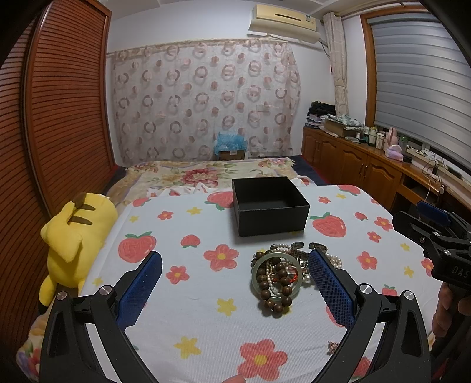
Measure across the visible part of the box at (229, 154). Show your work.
Actual size ≈ 29.7 cm
Edge pixels: (218, 155), (244, 154)
Size in pixels = √((244 − 218)² + (155 − 154)²) = 26 px
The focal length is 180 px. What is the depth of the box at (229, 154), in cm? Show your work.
Depth = focal length × actual size ÷ size in pixels = 180 × 29.7 ÷ 26 = 205.6 cm
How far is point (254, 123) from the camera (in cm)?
206.1
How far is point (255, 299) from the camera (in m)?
0.213
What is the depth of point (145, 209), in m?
0.395
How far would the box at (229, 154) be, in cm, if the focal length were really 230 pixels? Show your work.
Depth = focal length × actual size ÷ size in pixels = 230 × 29.7 ÷ 26 = 262.7 cm
